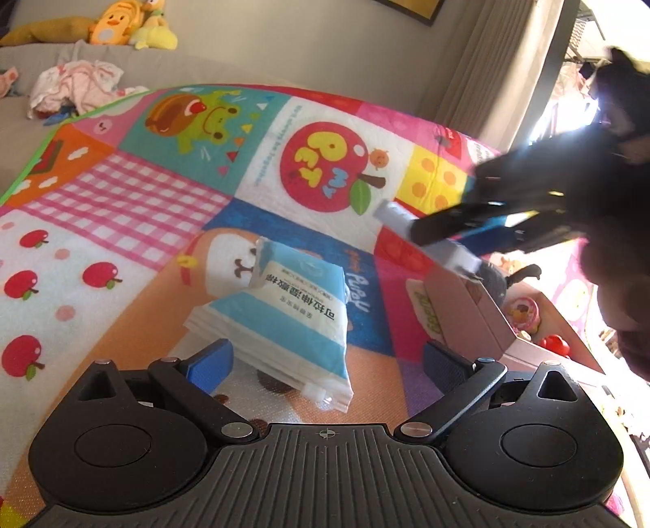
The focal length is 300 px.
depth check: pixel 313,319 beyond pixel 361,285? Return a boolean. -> false
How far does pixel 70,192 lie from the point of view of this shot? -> 23.7 centimeters
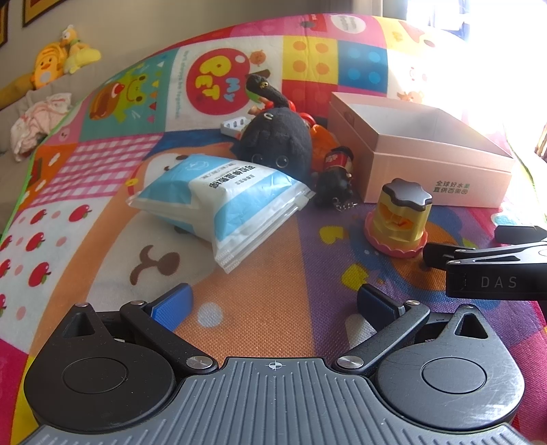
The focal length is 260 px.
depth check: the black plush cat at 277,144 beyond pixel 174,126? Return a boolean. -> false
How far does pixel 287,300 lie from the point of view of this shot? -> 15.2 centimeters
